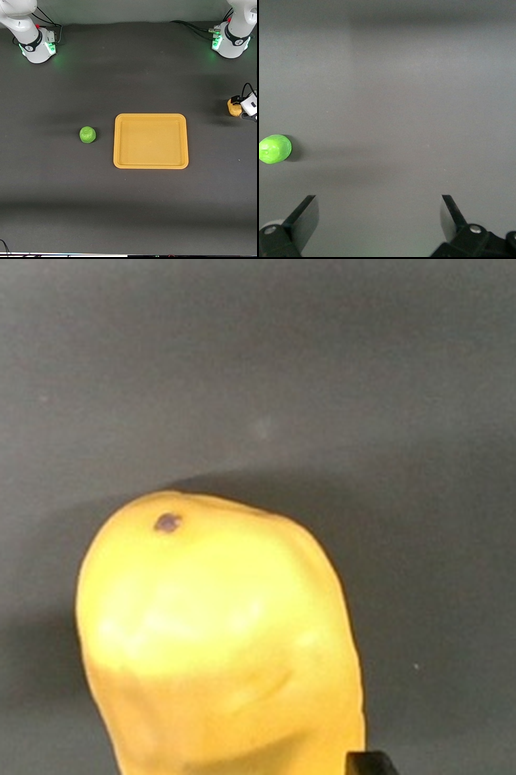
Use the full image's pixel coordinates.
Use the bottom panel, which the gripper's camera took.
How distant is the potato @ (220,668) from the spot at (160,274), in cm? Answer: approximately 8.4cm
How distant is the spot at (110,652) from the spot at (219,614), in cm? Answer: approximately 2.6cm
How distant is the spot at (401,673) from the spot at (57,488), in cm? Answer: approximately 10.6cm
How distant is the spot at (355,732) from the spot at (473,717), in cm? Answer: approximately 6.0cm
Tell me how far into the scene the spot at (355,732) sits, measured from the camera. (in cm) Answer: approximately 19.3cm
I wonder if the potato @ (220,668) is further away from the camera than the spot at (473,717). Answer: no
